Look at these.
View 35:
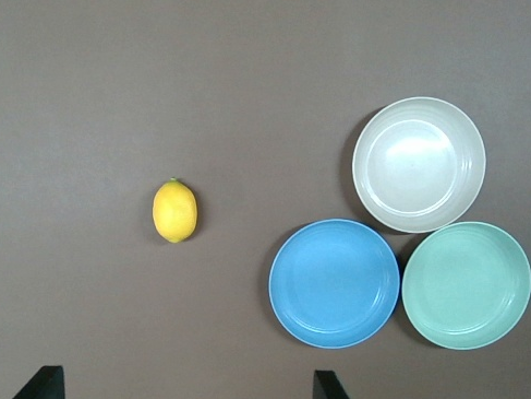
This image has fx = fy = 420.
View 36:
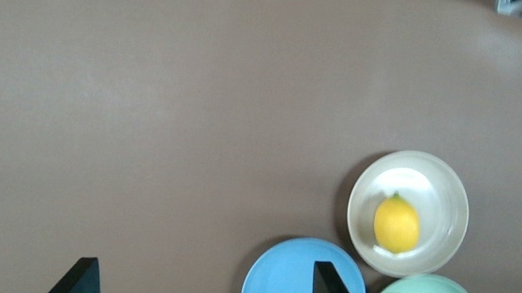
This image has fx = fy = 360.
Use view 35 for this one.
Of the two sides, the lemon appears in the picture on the left.
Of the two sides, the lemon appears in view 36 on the right.
